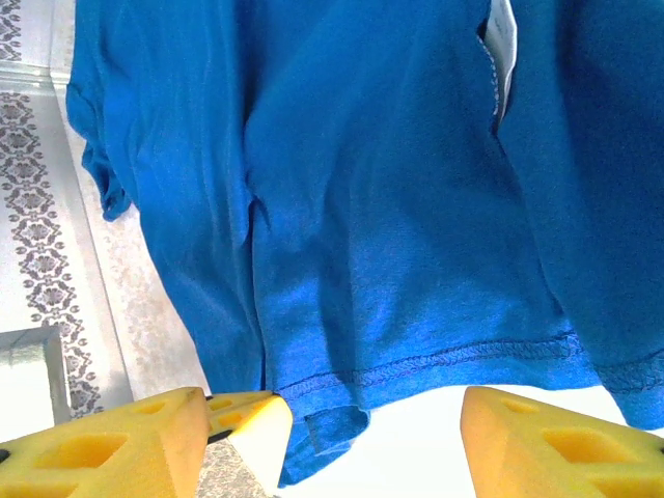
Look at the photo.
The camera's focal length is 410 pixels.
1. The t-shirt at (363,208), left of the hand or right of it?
right
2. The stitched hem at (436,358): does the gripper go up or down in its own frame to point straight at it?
down
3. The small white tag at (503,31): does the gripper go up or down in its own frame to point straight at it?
up
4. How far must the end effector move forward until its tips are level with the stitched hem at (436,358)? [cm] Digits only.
6.3
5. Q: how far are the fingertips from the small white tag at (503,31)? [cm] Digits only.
11.3
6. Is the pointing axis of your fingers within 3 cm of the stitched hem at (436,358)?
No
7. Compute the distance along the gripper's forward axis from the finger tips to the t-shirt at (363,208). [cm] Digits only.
9.8
